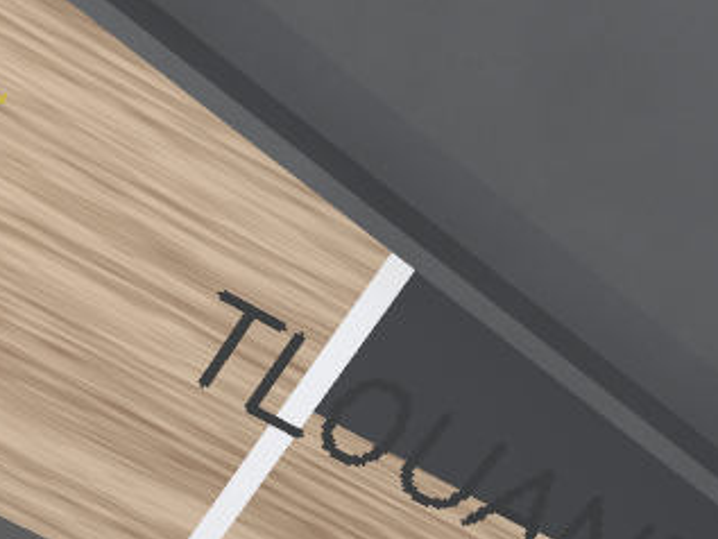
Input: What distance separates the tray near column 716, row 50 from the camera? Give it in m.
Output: Around 0.237 m.
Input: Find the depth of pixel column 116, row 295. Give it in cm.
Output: Around 26.5 cm.
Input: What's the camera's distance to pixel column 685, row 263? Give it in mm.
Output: Around 255 mm.
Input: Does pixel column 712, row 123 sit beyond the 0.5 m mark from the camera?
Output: No.
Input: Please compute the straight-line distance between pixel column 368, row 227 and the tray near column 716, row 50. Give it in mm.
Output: Around 63 mm.
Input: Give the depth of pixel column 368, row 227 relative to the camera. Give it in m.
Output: Around 0.239 m.
